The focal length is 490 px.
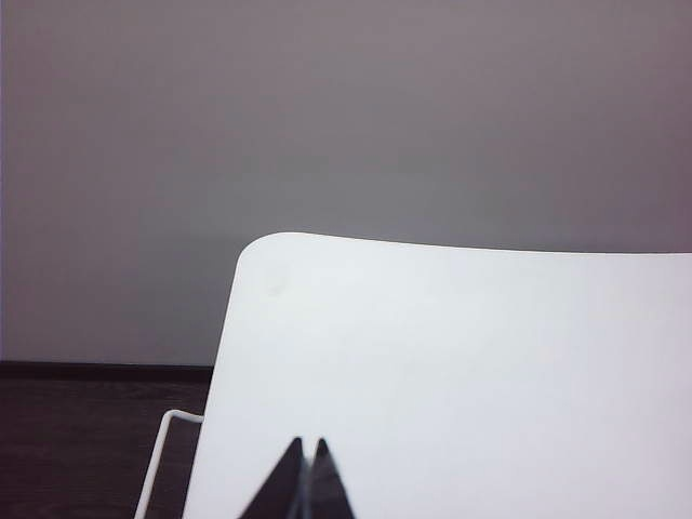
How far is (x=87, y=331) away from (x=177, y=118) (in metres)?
0.580

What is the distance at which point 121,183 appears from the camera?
85.3 cm

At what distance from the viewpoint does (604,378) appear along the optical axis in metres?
0.372

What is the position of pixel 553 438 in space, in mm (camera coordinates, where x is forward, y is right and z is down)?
(330, 132, 119)

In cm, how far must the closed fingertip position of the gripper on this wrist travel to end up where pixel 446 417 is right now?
26.2

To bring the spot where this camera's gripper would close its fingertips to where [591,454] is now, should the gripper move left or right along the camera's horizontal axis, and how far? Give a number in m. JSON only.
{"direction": "right", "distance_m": 0.164}

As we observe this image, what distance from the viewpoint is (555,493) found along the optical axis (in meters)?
0.299

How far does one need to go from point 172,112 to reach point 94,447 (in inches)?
29.17

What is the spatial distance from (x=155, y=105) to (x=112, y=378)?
718 millimetres

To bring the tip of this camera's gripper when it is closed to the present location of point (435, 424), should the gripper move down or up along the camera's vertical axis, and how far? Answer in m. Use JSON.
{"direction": "down", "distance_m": 0.073}

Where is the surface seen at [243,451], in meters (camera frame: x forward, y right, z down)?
(0.310, -0.070, 0.120)

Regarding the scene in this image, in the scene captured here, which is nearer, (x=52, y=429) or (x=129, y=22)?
(x=129, y=22)

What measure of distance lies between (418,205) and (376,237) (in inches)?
4.04

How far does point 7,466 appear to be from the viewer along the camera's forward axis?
1012mm

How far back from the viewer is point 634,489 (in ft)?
0.997

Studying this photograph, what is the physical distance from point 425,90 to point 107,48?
470 millimetres

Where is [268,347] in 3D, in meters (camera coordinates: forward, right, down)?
(0.379, -0.067, 0.067)

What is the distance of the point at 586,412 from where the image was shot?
347 mm

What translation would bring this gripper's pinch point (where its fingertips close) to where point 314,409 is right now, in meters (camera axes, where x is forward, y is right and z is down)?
(0.242, -0.019, 0.064)

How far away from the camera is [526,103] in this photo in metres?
0.772

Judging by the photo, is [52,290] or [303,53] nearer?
[303,53]

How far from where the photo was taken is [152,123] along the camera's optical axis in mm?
786

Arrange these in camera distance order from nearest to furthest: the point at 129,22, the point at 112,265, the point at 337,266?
the point at 337,266
the point at 129,22
the point at 112,265

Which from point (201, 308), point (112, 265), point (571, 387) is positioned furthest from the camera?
point (201, 308)

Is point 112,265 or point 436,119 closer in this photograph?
point 436,119

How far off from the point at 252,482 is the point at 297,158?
0.616 metres

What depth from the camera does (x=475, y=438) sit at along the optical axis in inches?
12.84
